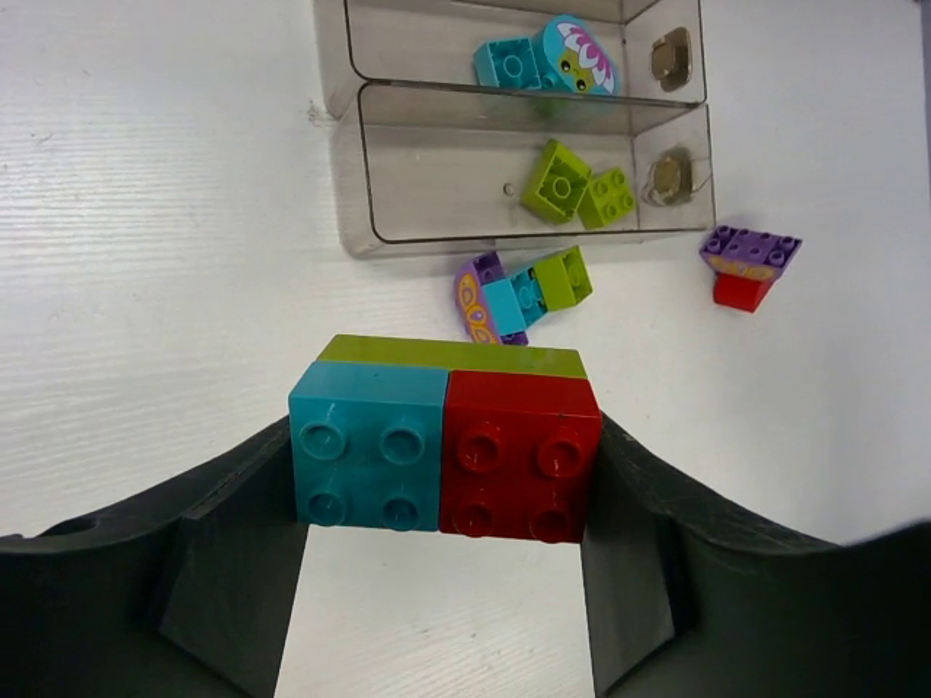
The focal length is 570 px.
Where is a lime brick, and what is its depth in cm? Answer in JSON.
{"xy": [346, 348], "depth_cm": 13.3}
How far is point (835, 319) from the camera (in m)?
0.514
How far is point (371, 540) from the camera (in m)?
0.338
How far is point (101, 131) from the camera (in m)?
0.276
